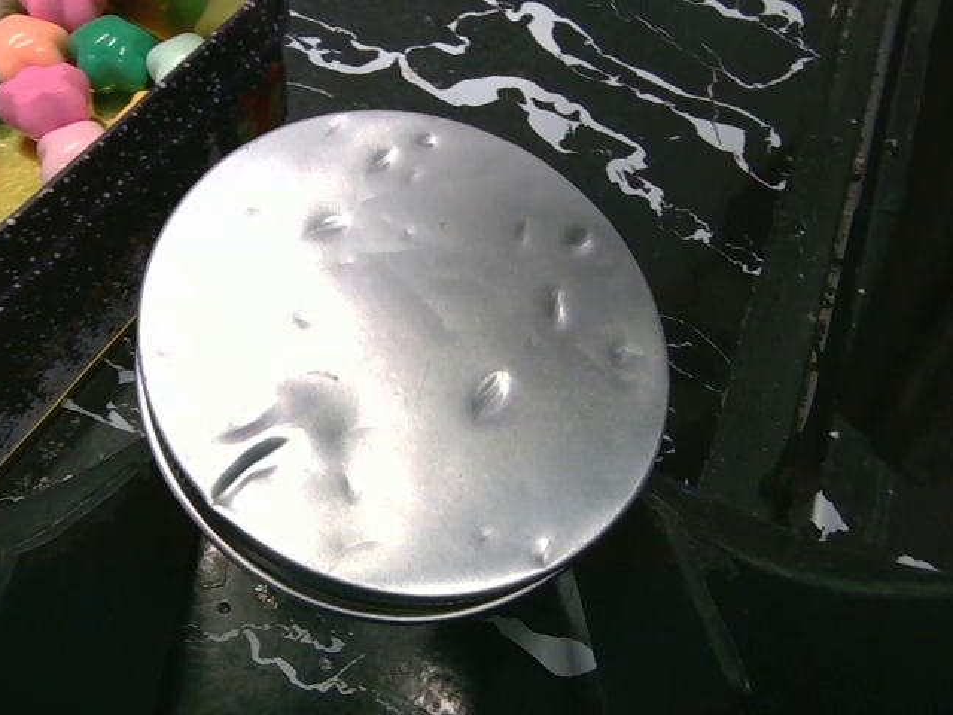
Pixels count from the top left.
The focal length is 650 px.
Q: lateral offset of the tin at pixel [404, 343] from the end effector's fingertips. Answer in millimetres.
Right 4 mm.
